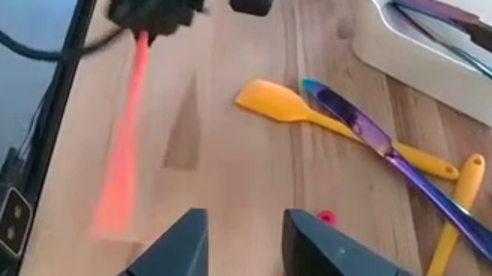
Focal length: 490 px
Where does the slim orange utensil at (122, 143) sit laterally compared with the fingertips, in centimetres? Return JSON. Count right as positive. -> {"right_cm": -8.9}
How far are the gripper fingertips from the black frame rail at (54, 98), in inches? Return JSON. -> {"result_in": 16.3}
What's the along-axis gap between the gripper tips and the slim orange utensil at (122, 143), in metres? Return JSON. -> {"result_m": 0.326}
